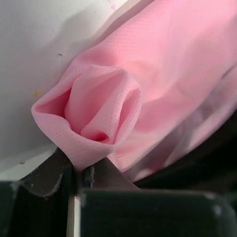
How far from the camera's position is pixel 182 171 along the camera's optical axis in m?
0.190

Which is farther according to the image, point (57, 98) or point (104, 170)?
point (57, 98)

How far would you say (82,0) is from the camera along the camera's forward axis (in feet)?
0.358

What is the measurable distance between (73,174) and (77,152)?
1.5cm

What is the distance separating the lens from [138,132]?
177 mm

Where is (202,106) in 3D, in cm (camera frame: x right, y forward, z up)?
(7.3, 22.5, 1.0)

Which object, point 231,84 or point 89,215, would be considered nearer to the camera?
point 89,215

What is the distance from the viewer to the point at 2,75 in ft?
0.336

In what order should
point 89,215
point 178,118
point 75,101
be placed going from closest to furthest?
point 89,215
point 75,101
point 178,118

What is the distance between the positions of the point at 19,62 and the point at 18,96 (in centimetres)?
1.7

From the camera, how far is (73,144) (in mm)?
105

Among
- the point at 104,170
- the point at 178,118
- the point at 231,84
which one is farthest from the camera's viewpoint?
the point at 231,84

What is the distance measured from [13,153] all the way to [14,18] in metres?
0.070

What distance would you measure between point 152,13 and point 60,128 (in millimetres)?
79

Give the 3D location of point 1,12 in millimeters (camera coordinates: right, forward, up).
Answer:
(-45, 89, 41)

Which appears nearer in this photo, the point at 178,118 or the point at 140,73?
the point at 140,73

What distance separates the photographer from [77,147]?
4.11 inches

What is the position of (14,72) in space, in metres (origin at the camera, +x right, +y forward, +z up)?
(-0.046, 0.105, 0.021)

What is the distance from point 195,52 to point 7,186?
0.167 m

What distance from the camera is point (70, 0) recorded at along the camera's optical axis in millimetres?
105

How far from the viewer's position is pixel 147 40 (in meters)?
0.139

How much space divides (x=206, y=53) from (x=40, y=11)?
128 millimetres

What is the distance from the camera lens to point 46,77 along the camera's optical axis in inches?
4.63
